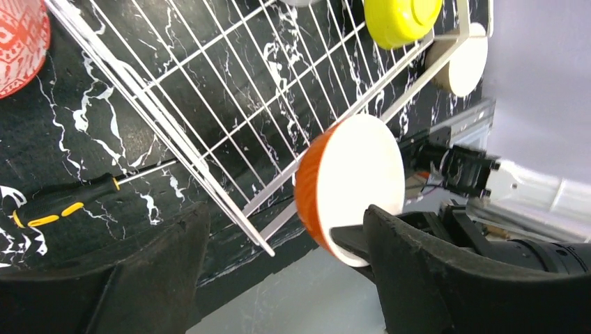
Taking the gripper as zero, is the yellow-and-black screwdriver at [56, 204]'s sideways error toward the camera's left or right?
a) left
b) right

a) left

Should a rope on the yellow-green bowl at [401, 20] be pulled rightwards to centre it in the frame?
a) yes
b) no

b) no

